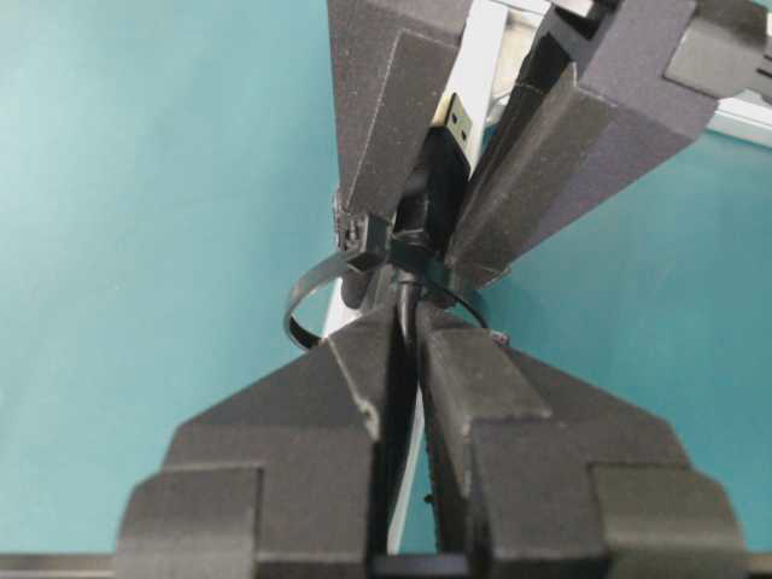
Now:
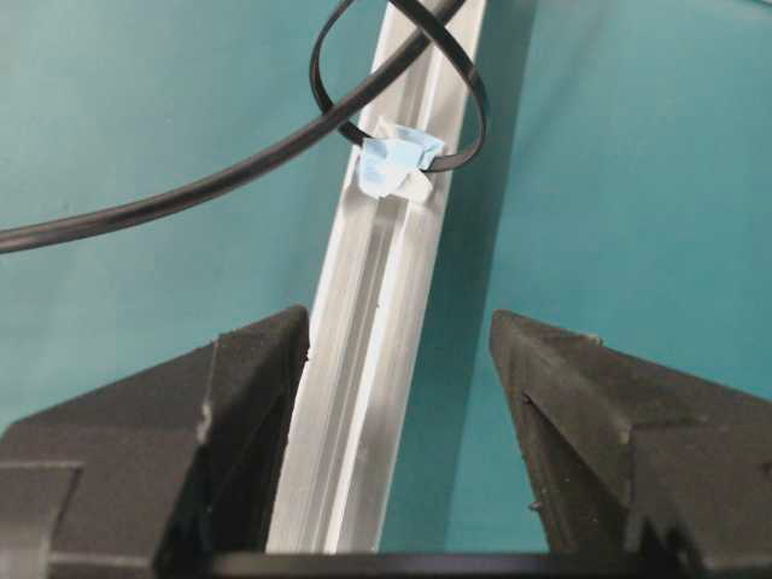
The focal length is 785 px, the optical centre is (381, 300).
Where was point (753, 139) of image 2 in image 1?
[765, 306]
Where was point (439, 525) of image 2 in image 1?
out of view
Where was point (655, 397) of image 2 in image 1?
on the gripper
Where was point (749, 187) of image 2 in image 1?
[761, 363]
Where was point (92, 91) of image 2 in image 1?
[26, 251]
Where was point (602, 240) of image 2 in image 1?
hidden
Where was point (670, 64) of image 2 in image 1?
[674, 219]
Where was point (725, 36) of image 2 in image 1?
[734, 187]
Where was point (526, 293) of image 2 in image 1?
hidden
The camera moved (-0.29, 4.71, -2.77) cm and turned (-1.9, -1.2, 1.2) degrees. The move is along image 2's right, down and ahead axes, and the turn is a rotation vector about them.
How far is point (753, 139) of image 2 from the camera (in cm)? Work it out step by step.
Match in image 1: (765, 306)
Lens distortion: small
With the camera's turn undone = (765, 306) rotated by (1.9, 1.2, -1.2) degrees = (786, 272)
Parallax in y = 272 - 139 = 133 px
Pixels from centre = 272 - 300 = -28 px
Depth = (focal length * move down - pixels from centre * move ahead) / parallax = (785 * 4.71 - (-28) * (-2.77)) / 133 = (3697.35 - 77.56) / 133 = 3619.79 / 133 = 27.2 cm
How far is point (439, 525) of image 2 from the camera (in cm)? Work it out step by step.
Match in image 1: out of view, so can't triangulate
Estimated depth ~ 21.7 cm
